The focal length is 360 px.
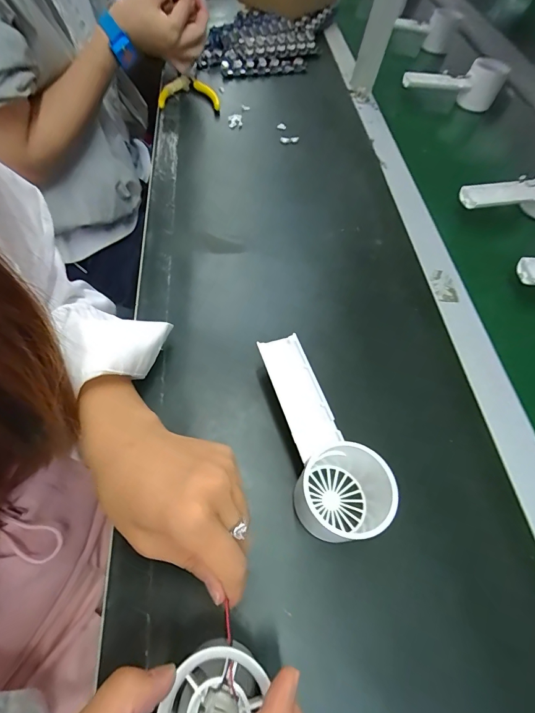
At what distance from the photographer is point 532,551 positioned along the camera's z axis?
0.26 m

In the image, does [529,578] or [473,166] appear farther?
[473,166]

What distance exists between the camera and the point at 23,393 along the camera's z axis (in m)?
0.18

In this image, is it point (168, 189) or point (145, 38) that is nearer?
point (168, 189)

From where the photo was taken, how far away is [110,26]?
453 mm

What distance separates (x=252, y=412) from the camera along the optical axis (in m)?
0.30

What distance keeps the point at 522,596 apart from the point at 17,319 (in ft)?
1.16

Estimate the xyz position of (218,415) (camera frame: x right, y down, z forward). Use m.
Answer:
(-0.044, 0.051, 0.304)

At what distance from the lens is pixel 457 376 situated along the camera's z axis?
12.97 inches

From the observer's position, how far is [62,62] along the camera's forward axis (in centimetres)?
47.5

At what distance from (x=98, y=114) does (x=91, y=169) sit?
0.258ft

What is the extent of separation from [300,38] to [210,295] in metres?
0.57

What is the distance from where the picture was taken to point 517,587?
0.25 metres

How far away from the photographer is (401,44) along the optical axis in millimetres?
747

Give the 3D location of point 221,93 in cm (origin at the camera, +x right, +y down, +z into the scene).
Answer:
(-7.4, -40.2, 55.7)

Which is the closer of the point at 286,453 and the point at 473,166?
the point at 286,453

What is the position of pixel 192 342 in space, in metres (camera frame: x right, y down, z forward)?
(-0.076, -0.014, 0.350)

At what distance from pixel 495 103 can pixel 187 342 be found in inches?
24.86

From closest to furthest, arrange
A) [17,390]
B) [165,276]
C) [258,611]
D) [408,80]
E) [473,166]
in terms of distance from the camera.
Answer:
1. [17,390]
2. [258,611]
3. [165,276]
4. [408,80]
5. [473,166]

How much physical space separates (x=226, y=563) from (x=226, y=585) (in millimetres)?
13

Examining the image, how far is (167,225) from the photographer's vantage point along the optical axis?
0.40m

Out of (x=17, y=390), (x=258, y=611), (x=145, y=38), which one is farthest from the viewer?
(x=145, y=38)

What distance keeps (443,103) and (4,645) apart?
2.912ft
